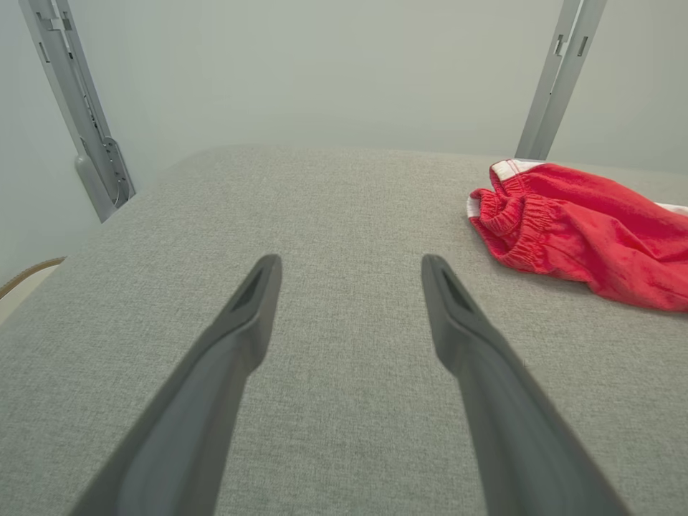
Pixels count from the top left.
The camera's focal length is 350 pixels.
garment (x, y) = (628, 237)
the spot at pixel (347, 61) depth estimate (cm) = 69.2
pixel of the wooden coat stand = Wooden coat stand not visible
